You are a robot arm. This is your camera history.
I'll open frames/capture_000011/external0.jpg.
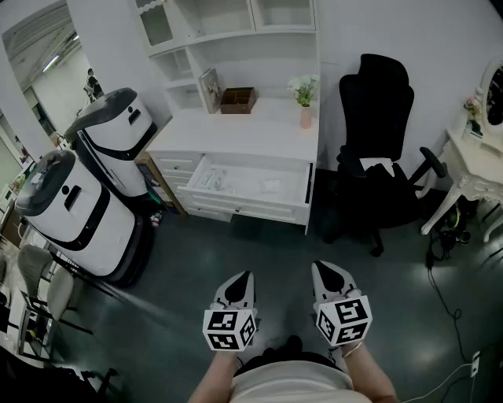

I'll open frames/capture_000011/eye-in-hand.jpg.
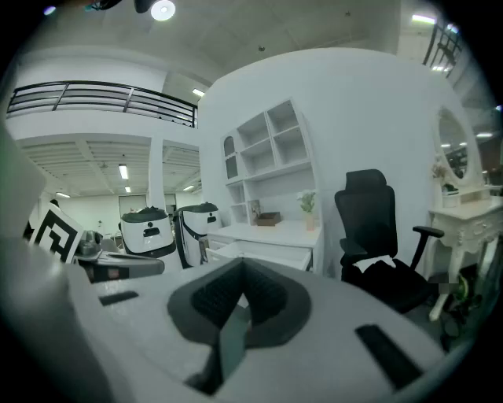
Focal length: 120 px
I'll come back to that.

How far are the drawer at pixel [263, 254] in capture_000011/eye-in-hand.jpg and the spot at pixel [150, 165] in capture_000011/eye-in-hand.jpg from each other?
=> Roughly 2.09 m.
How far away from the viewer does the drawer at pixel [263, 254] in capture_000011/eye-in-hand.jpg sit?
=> Roughly 0.80 m.
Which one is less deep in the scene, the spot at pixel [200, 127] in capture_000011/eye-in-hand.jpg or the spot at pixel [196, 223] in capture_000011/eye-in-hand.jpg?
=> The spot at pixel [196, 223] in capture_000011/eye-in-hand.jpg.
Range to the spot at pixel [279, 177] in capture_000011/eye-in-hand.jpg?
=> Roughly 1.26 m.
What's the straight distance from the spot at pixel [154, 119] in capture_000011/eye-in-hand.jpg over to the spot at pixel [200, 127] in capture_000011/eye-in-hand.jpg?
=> Roughly 0.96 m.
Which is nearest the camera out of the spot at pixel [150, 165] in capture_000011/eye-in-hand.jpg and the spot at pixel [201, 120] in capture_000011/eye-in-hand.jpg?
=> The spot at pixel [150, 165] in capture_000011/eye-in-hand.jpg.
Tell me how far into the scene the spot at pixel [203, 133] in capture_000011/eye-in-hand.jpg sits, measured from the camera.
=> Roughly 2.17 m.
